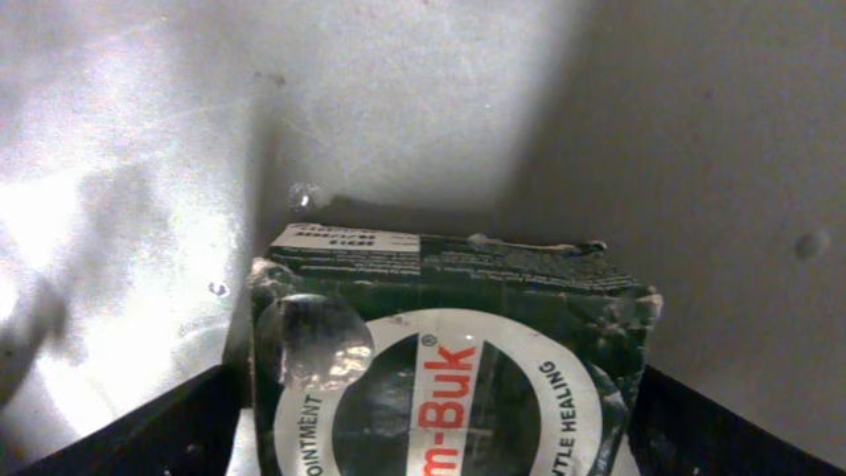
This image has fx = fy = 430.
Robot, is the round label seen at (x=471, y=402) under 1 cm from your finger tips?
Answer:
nope
